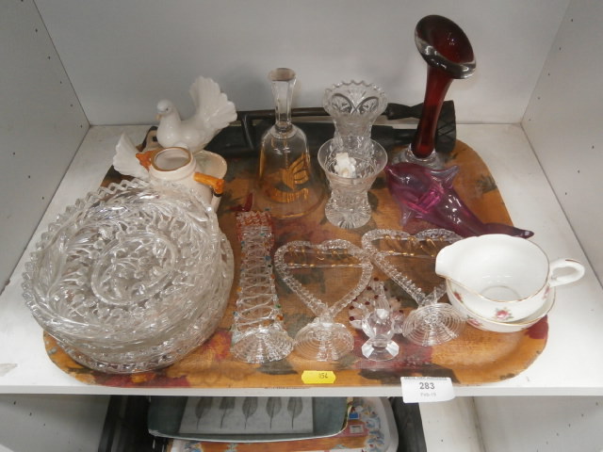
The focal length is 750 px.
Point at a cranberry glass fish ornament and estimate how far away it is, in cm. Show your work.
Pixel: (438, 200)
Edges: (385, 171), (527, 237)
Apparent size = √((527 − 385)² + (237 − 171)²) = 157 px
Actual size ≈ 15.5 cm
Depth = focal length × actual size / apparent size = 750 × 15.5 / 157 = 74.0 cm
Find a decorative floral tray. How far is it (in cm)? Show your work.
Pixel: (353, 367)
Edges: (52, 356), (545, 318)
Apparent size = √((545 − 52)² + (356 − 318)²) = 494 px
Actual size ≈ 43.9 cm
Depth = focal length × actual size / apparent size = 750 × 43.9 / 494 = 66.6 cm
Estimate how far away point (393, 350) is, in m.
0.662
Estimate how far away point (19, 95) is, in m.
0.741
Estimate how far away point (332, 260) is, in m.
0.731
